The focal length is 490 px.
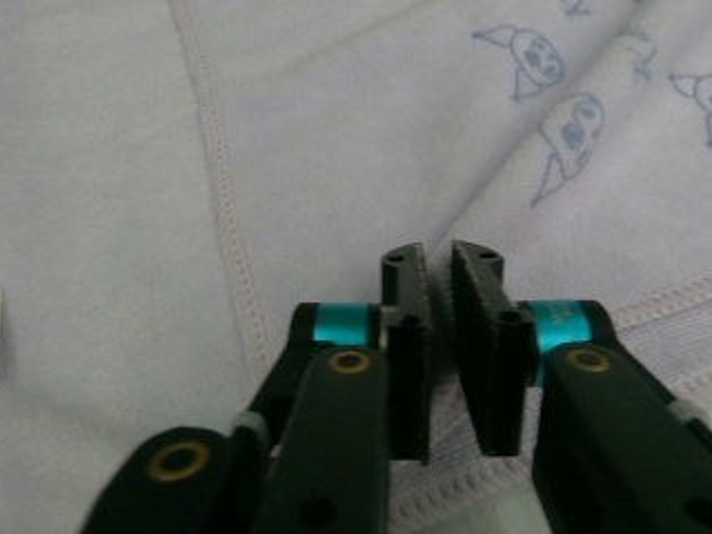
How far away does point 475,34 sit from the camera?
0.161 metres

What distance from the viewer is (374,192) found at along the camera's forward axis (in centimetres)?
13.8

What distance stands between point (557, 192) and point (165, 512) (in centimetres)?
11.6

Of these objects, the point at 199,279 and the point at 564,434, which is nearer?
the point at 564,434

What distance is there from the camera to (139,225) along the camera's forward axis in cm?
13.8

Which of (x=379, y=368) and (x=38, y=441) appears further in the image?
(x=38, y=441)

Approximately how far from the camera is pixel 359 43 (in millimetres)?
164

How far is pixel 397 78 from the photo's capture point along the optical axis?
0.511 feet

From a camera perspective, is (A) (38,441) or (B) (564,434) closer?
(B) (564,434)

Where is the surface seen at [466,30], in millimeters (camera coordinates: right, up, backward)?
(38, 81, -163)

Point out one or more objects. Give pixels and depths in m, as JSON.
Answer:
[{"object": "stitched hem", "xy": [221, 223], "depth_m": 0.136}]

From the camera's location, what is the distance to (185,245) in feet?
0.440

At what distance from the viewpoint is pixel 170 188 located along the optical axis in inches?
5.64

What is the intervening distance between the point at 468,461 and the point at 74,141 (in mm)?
147

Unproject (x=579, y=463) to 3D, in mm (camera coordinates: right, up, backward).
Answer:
(28, -25, -59)

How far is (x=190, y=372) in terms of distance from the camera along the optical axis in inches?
4.65

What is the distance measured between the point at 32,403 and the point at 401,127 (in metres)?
0.121

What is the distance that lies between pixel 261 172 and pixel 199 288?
0.039 m
